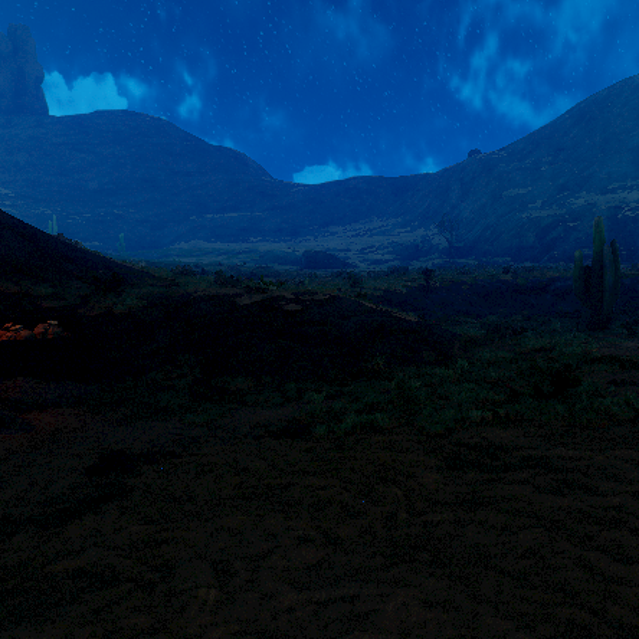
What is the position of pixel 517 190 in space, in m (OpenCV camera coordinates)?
(30.24, -19.60, 67.31)

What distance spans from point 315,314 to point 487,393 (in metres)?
5.32

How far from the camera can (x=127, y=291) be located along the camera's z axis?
11649 millimetres

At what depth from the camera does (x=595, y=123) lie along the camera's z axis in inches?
2936

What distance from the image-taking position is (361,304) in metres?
12.0

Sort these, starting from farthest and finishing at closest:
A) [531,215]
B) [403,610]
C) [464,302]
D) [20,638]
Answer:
[531,215]
[464,302]
[20,638]
[403,610]

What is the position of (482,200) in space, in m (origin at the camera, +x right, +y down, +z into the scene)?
(26.14, -18.87, 70.95)

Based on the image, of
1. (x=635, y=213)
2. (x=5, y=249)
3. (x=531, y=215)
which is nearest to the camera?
(x=5, y=249)

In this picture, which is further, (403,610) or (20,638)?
(20,638)

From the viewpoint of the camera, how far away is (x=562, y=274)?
24.7 m

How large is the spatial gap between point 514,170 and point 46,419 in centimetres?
8167

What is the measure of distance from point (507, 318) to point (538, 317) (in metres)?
1.59

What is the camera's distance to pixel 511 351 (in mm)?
10448

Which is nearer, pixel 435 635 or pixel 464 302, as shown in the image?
pixel 435 635

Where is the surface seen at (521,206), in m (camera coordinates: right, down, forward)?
(28.41, -15.82, 61.79)

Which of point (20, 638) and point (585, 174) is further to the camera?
point (585, 174)

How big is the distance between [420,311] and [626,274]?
12638 mm

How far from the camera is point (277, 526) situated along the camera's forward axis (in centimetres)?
272

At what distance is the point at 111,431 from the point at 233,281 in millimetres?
8642

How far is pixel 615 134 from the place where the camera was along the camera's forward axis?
67.5 meters

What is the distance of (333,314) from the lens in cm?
1090

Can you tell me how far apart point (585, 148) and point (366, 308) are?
7589cm

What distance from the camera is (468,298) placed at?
22.7 m
